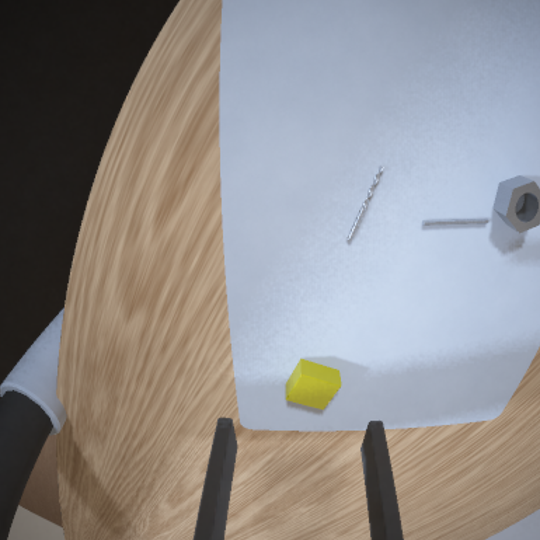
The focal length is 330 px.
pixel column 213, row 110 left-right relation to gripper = left
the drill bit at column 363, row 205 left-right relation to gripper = right
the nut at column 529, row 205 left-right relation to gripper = right
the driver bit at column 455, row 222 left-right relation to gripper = right
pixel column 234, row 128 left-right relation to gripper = left
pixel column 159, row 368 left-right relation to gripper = left
